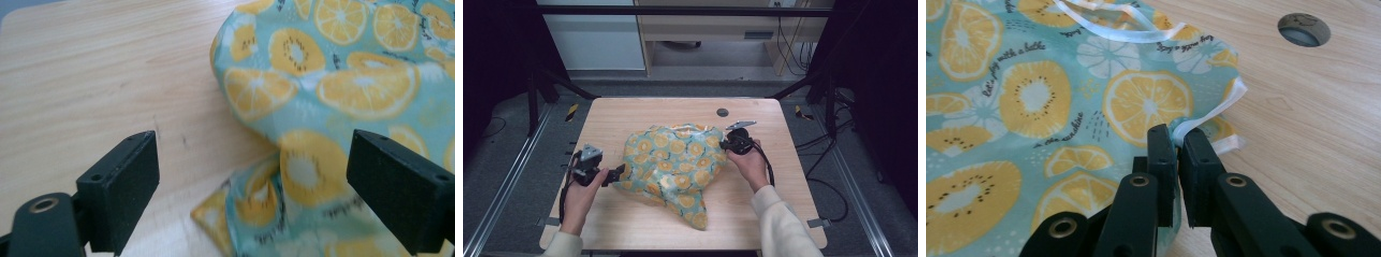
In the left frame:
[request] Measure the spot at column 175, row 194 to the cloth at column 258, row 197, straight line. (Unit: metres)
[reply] About 0.065 m
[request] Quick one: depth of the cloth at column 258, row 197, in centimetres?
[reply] About 16.5 cm
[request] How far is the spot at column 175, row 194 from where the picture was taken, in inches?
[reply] About 7.2 in
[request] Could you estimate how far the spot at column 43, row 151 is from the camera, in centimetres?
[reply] About 20.2 cm
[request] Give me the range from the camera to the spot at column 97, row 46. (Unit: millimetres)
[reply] About 285 mm
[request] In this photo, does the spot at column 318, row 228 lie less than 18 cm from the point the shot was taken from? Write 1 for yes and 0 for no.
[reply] 1
